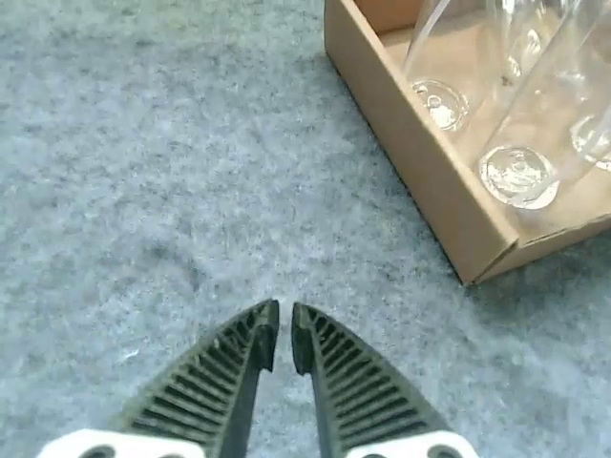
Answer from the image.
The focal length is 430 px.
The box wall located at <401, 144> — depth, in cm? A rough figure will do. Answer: 19cm
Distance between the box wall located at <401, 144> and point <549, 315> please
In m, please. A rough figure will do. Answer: 0.09m
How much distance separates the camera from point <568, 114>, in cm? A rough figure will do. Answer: 23cm
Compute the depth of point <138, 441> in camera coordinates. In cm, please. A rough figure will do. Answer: 7cm
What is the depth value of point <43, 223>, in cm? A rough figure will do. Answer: 18cm
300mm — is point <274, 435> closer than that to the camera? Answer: Yes
